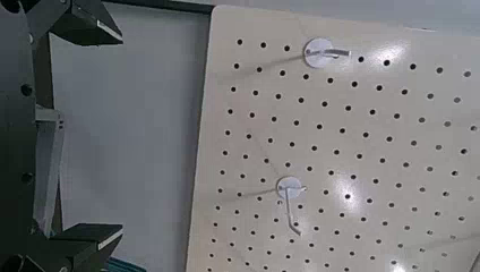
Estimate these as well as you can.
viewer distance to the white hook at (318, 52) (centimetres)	28.7
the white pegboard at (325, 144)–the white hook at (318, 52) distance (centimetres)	11.3
